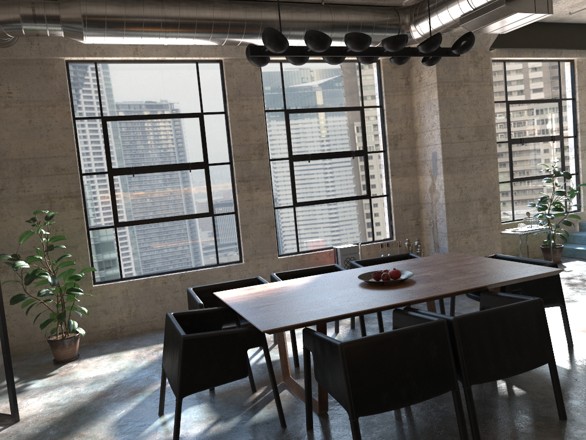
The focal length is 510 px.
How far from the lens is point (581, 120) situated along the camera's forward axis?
8.46 meters

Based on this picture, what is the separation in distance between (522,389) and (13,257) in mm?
4651

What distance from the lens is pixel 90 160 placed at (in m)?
5.76

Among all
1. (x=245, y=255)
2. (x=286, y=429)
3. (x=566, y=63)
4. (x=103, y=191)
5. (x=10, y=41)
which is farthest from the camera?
(x=566, y=63)

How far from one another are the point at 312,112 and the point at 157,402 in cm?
420

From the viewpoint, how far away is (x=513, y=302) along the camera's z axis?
3.37 meters

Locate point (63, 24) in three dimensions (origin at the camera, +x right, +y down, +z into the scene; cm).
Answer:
(-224, -190, 495)

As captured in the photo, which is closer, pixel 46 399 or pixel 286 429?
pixel 286 429

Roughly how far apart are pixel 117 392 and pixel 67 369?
3.27 feet

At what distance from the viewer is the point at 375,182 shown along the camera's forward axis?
23.4ft

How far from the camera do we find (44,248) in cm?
507

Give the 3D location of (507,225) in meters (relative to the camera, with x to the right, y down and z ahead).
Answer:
(3.37, 0.09, 7.96)

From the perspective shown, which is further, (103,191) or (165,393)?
(103,191)

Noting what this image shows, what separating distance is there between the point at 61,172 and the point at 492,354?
473 centimetres

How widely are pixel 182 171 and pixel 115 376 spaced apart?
2.56 meters

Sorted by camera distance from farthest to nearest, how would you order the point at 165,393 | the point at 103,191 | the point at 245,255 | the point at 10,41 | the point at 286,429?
the point at 245,255 > the point at 103,191 > the point at 10,41 > the point at 165,393 > the point at 286,429

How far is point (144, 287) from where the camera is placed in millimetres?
5965

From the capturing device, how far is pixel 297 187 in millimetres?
6709

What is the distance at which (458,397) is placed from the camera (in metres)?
2.88

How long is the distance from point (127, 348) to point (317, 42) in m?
3.74

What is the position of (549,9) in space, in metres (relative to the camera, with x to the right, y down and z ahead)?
(2.62, -2.14, 5.18)

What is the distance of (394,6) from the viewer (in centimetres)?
681
